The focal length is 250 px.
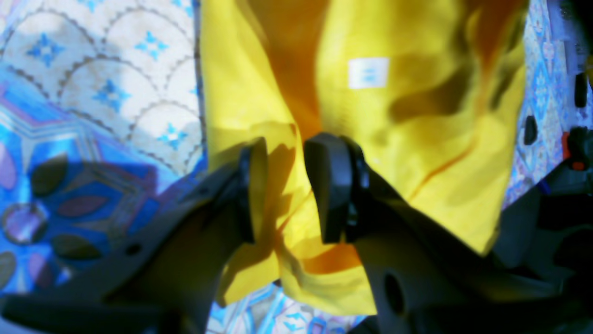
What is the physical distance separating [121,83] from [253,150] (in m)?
0.07

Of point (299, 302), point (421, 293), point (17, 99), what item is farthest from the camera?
point (299, 302)

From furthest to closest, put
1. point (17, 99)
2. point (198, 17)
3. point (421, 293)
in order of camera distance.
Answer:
point (198, 17), point (17, 99), point (421, 293)

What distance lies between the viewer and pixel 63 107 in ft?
0.33

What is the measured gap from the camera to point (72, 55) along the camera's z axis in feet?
0.33

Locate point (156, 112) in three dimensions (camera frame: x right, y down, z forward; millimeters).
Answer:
(-69, -27, 119)

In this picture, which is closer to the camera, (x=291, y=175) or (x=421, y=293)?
(x=421, y=293)

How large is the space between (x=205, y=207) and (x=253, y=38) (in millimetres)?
91

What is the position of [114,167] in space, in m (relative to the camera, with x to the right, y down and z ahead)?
(-0.084, -0.001, 0.112)

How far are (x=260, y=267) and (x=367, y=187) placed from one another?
85 millimetres

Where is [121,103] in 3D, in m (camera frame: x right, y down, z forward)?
(-0.080, -0.030, 0.111)

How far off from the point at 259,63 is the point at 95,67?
7.0cm

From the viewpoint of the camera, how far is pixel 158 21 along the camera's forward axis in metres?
0.12

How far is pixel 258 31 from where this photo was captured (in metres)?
0.13

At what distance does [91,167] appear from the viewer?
10.7 cm

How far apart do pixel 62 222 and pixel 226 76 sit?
0.09 meters

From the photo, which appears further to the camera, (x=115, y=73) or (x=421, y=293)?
(x=115, y=73)

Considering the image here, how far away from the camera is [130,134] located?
0.11 meters

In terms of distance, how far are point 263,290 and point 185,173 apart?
0.09 m

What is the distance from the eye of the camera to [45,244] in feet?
0.33

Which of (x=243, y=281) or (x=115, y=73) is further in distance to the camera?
(x=243, y=281)

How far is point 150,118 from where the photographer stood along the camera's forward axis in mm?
118

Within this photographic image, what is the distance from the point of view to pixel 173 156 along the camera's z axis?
12.4 centimetres
